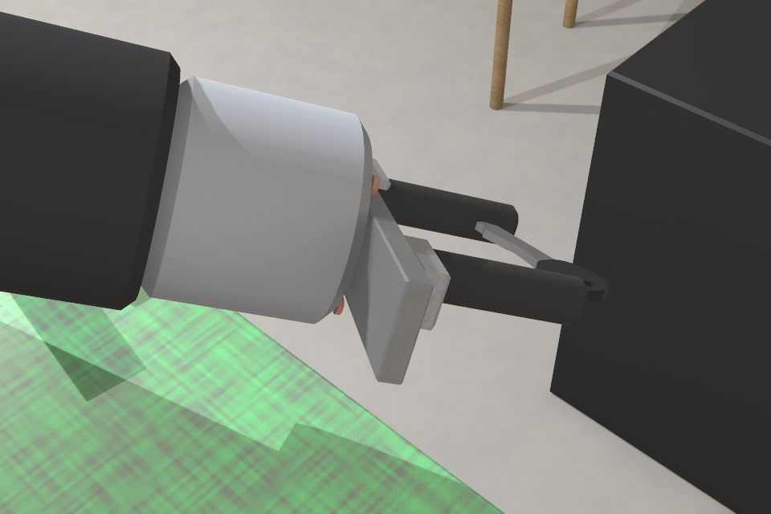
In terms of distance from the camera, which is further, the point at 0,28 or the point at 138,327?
the point at 138,327

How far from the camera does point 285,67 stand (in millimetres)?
2114

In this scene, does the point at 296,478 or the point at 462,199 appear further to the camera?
the point at 296,478

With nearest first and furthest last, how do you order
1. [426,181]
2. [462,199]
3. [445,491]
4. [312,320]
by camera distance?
[312,320], [462,199], [445,491], [426,181]

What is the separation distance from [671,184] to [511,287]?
0.899m

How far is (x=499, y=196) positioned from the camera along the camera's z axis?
1791 mm

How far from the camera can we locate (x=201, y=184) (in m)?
0.208

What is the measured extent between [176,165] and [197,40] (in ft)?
6.850

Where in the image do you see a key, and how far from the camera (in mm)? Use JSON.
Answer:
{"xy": [543, 260], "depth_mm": 258}

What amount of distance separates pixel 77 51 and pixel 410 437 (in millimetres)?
1240

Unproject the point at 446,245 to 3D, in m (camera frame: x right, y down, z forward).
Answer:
(0.110, -0.021, 1.696)

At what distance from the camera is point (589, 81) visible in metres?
2.062

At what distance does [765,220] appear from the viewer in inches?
39.74

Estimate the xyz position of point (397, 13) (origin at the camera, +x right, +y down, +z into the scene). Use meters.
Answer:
(0.028, -0.589, 2.279)

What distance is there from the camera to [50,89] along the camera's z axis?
0.647ft

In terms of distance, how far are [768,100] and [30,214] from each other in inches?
37.65

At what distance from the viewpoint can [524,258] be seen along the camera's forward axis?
263 mm

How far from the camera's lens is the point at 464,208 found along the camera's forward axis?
27.6 centimetres
